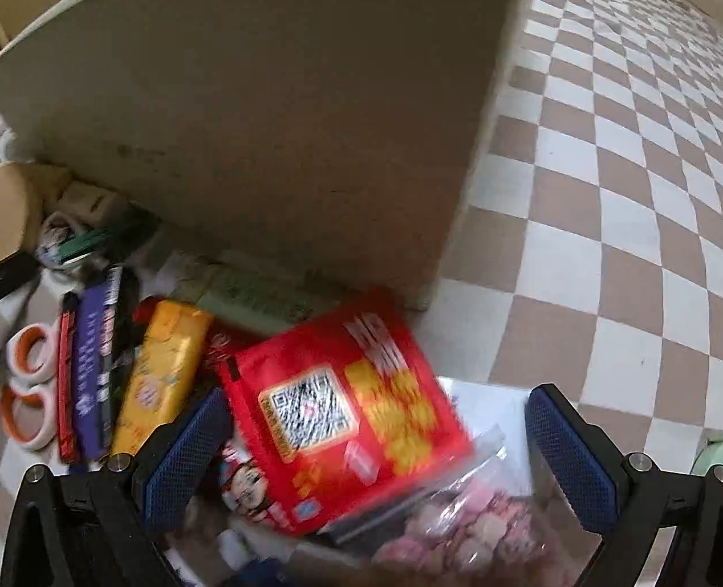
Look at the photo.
measured distance the red packet seen at (342, 407) to the point at (287, 410)	2 cm
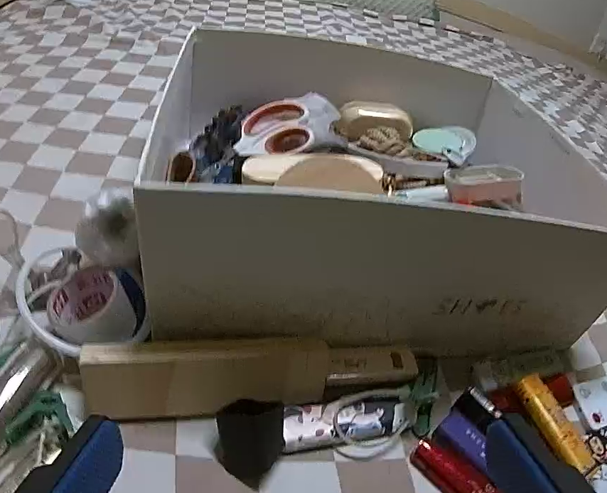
measured distance the white box seen at (375, 270) to the point at (598, 194)	21 cm
